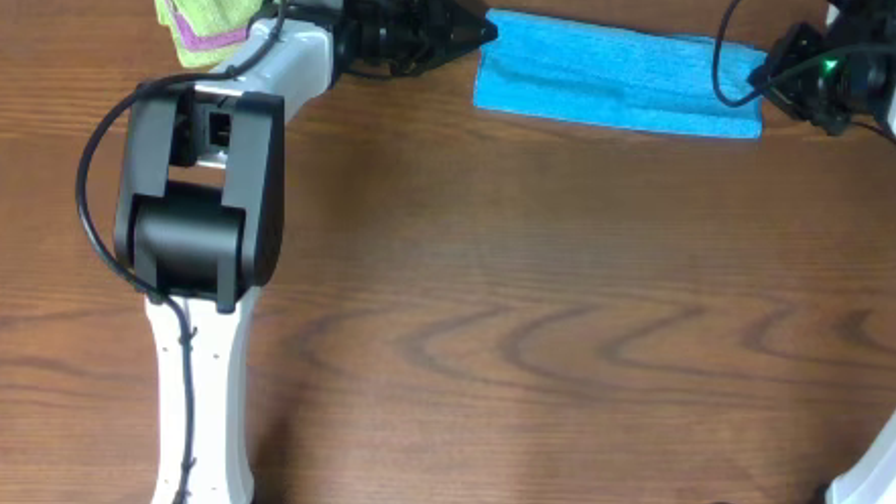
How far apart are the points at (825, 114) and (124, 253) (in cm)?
62.0
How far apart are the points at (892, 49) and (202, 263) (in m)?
0.515
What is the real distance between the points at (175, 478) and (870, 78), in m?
0.583
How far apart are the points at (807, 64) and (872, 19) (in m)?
0.082
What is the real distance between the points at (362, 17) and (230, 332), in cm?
36.0
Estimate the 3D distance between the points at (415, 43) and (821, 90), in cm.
37.5
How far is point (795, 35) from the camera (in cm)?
83.9
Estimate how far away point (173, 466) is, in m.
0.648
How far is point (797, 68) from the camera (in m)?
0.845
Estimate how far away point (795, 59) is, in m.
0.843
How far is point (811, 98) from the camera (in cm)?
83.5
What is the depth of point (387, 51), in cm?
88.6
